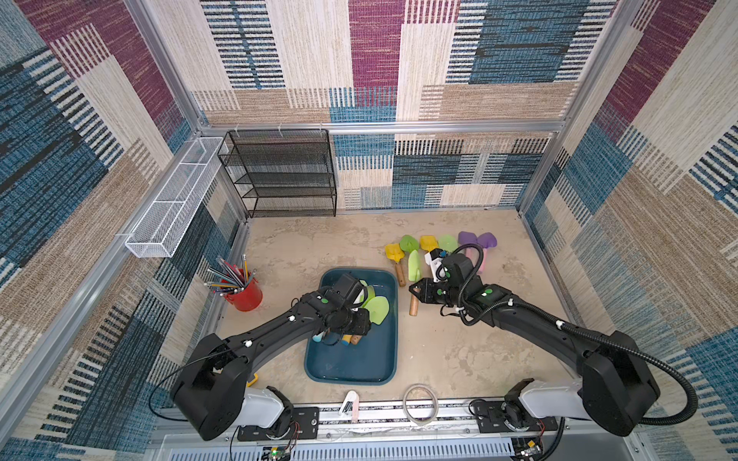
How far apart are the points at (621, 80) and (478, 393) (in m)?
0.914
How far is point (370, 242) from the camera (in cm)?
113.4
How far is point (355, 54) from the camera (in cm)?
79.8
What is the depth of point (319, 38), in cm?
76.5
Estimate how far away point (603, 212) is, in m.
0.833
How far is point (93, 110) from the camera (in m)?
0.599
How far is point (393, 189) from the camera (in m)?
1.200
